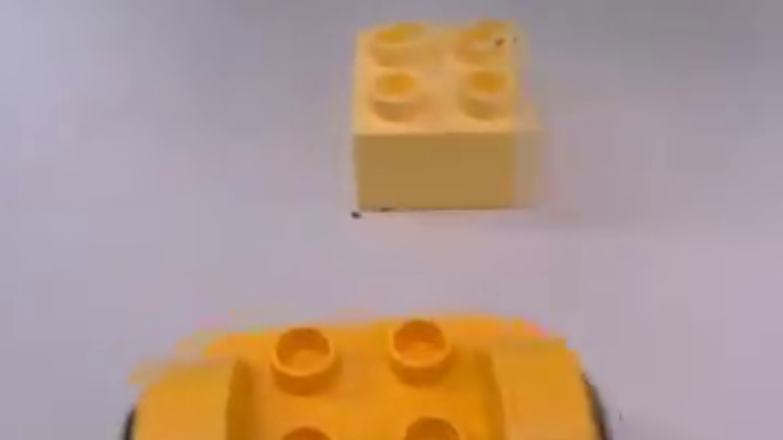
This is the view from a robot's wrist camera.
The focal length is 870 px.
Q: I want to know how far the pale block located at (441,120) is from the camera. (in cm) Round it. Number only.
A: 16
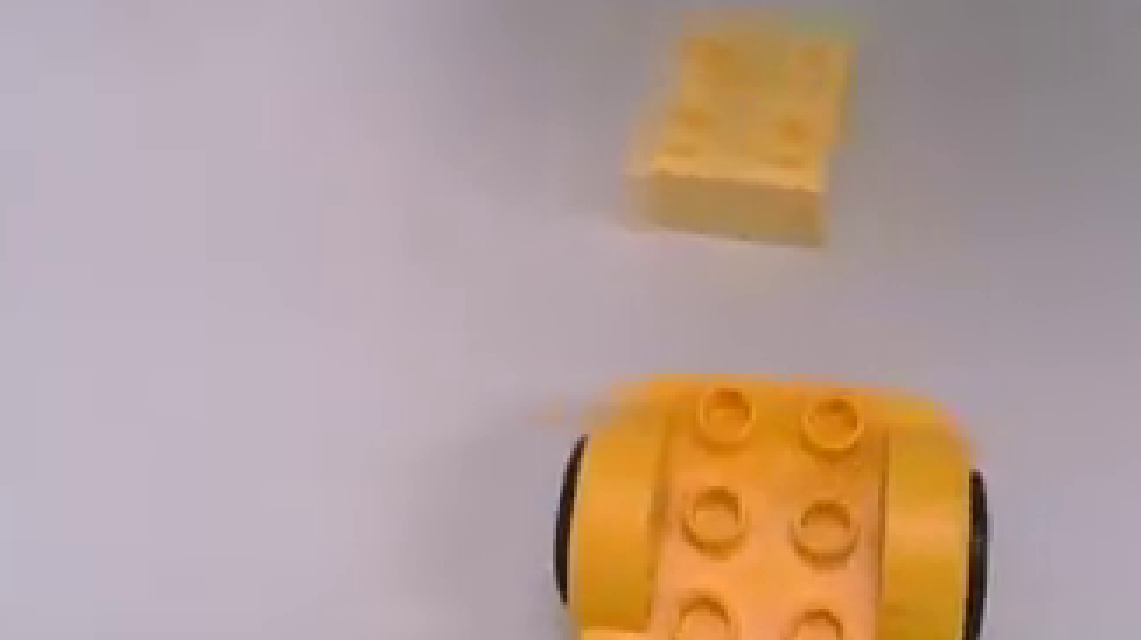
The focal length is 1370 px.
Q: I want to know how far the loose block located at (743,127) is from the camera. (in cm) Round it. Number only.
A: 25
